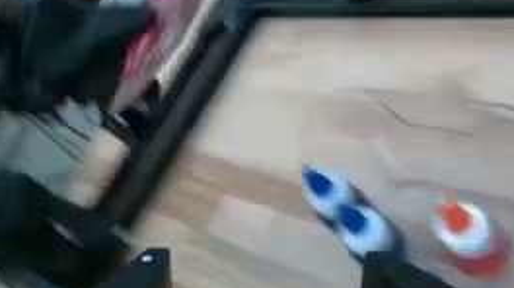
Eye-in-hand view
sensor-to-small blue-capped white bottle at (328,191) distance: 42.9cm.
the small red-capped bottle at (474,240) grip opening: 3.3cm.
lens-to-small red-capped bottle at (474,240) distance: 35.0cm.
